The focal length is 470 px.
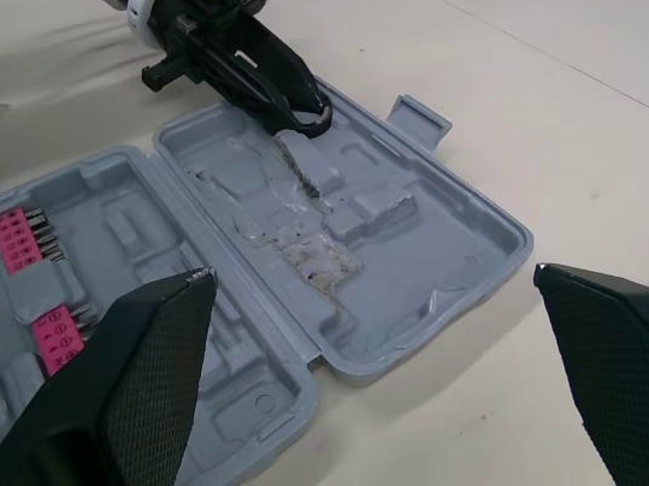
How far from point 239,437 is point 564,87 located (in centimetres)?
32.4

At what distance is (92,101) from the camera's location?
1.133 ft

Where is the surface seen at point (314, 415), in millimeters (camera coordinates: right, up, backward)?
(-3, -64, -177)

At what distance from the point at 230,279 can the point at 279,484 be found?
0.088 metres

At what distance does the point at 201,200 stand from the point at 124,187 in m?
0.049

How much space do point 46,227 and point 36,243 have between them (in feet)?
0.049

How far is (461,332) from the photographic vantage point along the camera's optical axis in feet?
0.706

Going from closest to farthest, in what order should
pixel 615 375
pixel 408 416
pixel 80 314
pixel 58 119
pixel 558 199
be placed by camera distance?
pixel 615 375, pixel 408 416, pixel 80 314, pixel 558 199, pixel 58 119

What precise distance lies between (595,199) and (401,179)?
11.2cm

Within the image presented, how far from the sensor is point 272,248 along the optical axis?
0.239 metres

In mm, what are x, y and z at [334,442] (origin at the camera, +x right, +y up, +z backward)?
(4, -78, -187)

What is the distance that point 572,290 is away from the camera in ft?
0.281

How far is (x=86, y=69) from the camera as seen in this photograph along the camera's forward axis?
1.227 ft

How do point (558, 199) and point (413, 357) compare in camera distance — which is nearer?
point (413, 357)

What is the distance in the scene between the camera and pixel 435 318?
0.201 meters

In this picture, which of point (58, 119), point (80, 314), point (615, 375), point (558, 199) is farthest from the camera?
point (58, 119)

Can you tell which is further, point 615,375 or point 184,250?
point 184,250

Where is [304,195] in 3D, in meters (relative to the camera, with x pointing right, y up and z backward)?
(-0.011, 0.027, -0.268)

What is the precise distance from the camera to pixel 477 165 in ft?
0.961

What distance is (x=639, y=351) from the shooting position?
0.222 ft

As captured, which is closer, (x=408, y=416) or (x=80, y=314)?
(x=408, y=416)

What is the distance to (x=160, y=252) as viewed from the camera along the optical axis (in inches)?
9.53
